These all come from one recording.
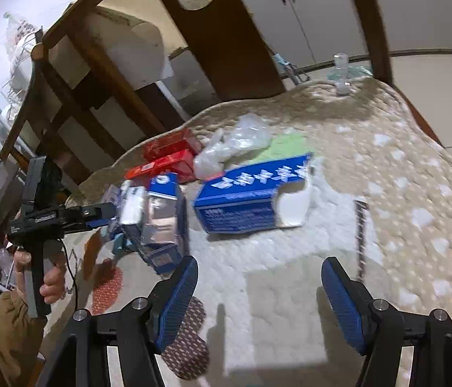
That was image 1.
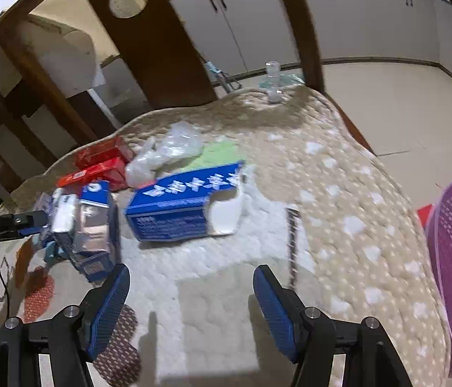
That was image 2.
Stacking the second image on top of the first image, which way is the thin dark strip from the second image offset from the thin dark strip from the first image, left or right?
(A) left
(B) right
A
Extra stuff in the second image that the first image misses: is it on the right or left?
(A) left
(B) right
B
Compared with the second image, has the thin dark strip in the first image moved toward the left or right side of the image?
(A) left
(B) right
B
